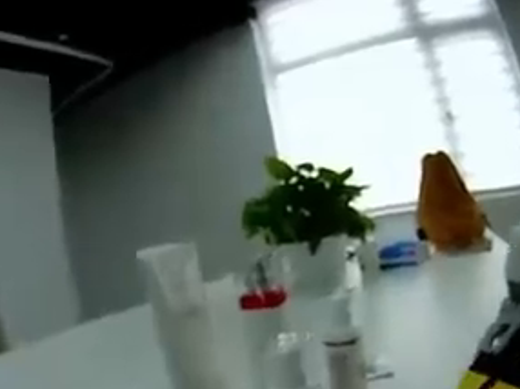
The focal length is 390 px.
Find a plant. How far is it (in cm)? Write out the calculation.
Pixel: (304, 209)
Edge pixels: (256, 198), (367, 216)
Apparent size = sqrt((367 - 256)**2 + (216 - 198)**2) = 112 px
True size ~ 32.2 cm
Depth = focal length * true size / apparent size = 390 * 32.2 / 112 = 112.1 cm
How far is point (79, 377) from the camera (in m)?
0.571
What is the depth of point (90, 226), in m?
3.443
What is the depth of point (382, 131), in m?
2.218
